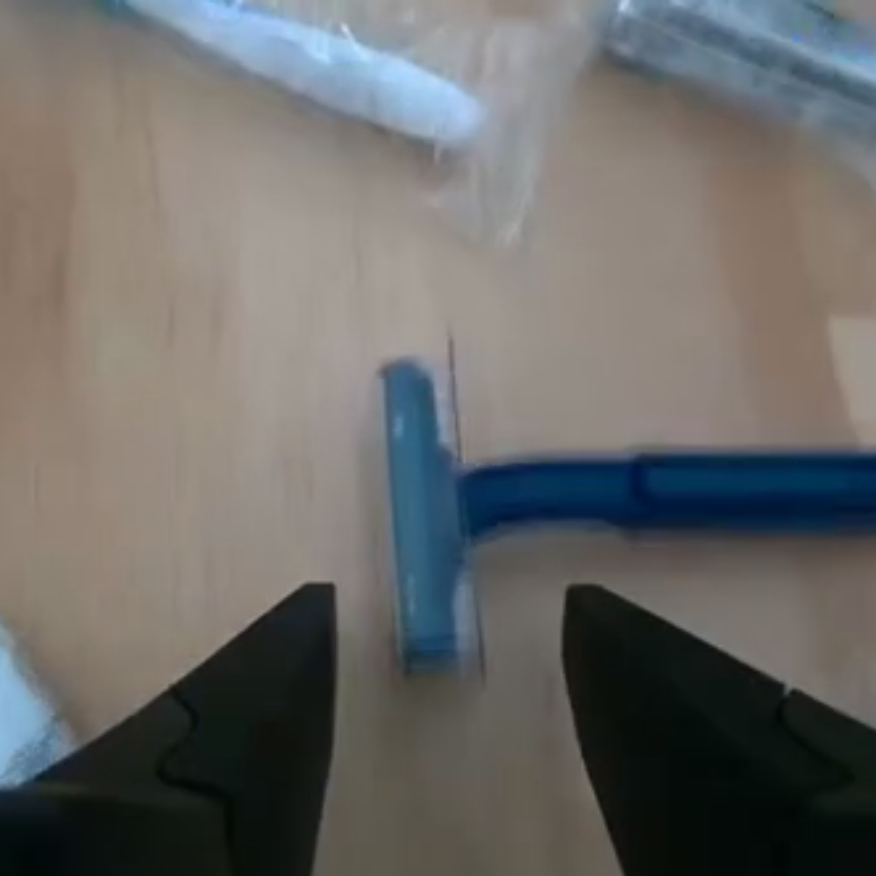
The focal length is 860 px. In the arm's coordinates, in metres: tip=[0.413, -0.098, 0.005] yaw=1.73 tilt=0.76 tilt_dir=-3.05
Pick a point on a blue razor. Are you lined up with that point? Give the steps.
Blue razor: at (685, 495)
Where the gripper would land if lowered straight down: (456, 630)
Offset right in the image ≈ 0.031 m
Offset up in the image ≈ 0.018 m
Image right, in the arm's axes = (cos(yaw), sin(yaw)) = (cos(1.73), sin(1.73)) = (-0.159, 0.987)
Image up, in the arm's axes = (-sin(yaw), cos(yaw)) = (-0.987, -0.159)
Move = offset right * image right + offset up * image up = 0.031 * (-0.159, 0.987) + 0.018 * (-0.987, -0.159) = (-0.023, 0.028) m
Target = tip + move = (0.413, -0.098) + (-0.023, 0.028) = (0.390, -0.070) m
Distance to move = sqrt((-0.023)^2 + 0.028^2) = 0.036 m
Lined up (within 0.02 m)? 0.036 >= 0.02, so no
